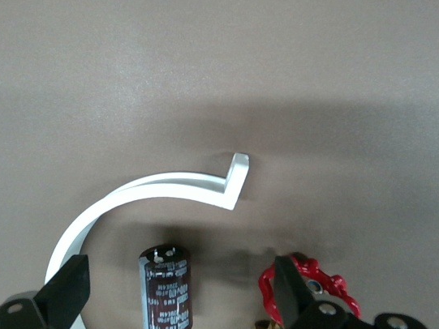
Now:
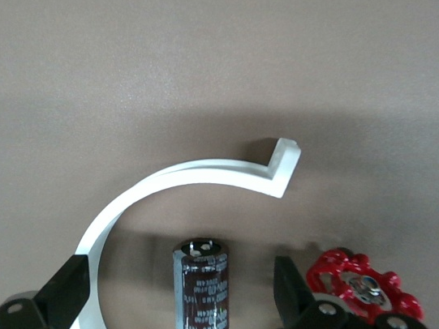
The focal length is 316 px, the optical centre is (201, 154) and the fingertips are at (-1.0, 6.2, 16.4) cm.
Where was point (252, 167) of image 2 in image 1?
[211, 180]
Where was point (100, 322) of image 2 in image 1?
[79, 321]
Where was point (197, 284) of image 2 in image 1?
[159, 288]
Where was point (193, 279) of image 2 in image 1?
[155, 283]
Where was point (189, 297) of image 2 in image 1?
[152, 300]
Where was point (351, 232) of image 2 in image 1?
[305, 238]
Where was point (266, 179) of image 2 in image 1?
[219, 193]
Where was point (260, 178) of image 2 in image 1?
[215, 192]
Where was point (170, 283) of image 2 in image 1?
[141, 285]
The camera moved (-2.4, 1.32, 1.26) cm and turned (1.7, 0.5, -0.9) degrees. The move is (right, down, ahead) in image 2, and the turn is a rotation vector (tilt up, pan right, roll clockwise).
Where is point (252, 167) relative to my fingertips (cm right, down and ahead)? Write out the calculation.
Same point in image 1: (211, 180)
Lens distortion: small
With the camera's turn undone = (211, 180) rotated by (-1.7, -0.5, 0.9) degrees = (208, 190)
Disparity in x = 208 - 252 = -44 px
Pixels from centre = 208 - 201 = 7 px
Depth = (focal length * move right - pixels from centre * move ahead) / disparity = (316 * (-2.4) - 7 * 1.26) / (-44) = (-758.4 - 8.82) / (-44) = -767.22 / (-44) = 17.4 cm
Right of the camera = (x - centre x) * depth / focal length = (252 - 201) * 17.4 / 316 = 2.8 cm
Down from the camera = (y - centre y) * depth / focal length = (167 - 154) * 17.4 / 316 = 0.7 cm
Offset = (right, down, depth) - fingertips = (2.8, 0.7, 17.4) - (-1.0, 6.2, 16.4) = (3.8, -5.5, 1.0) cm
Between the fingers? no
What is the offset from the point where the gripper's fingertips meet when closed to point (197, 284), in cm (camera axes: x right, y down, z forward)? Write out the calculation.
Same point in image 1: (159, 288)
Lens distortion: small
With the camera's turn undone = (159, 288) rotated by (-1.7, -0.5, 0.9) degrees = (153, 299)
Disparity in x = 153 - 197 = -44 px
Pixels from centre = 153 - 201 = -48 px
Depth = (focal length * move right - pixels from centre * move ahead) / disparity = (316 * (-2.4) - (-48) * 1.26) / (-44) = (-758.4 - (-60.48)) / (-44) = -697.92 / (-44) = 15.9 cm
Right of the camera = (x - centre x) * depth / focal length = (197 - 201) * 15.9 / 316 = -0.2 cm
Down from the camera = (y - centre y) * depth / focal length = (284 - 154) * 15.9 / 316 = 6.5 cm
Offset = (right, down, depth) - fingertips = (-0.2, 6.5, 15.9) - (-1.0, 6.2, 16.4) = (0.8, 0.3, -0.5) cm
Between the fingers? yes
